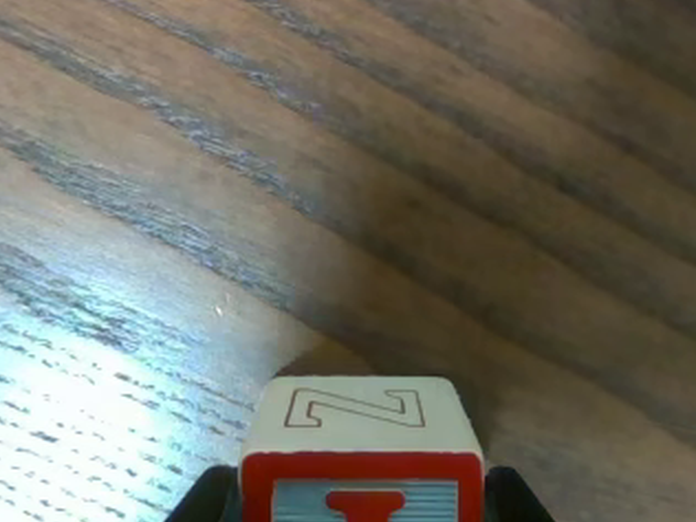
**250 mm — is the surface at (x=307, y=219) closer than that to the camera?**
Yes

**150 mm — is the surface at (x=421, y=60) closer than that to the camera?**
Yes

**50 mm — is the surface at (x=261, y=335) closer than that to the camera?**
No

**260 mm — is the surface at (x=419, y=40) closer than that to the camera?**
Yes

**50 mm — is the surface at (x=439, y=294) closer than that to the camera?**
No

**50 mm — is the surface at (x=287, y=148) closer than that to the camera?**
No

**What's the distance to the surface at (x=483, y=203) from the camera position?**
112 mm

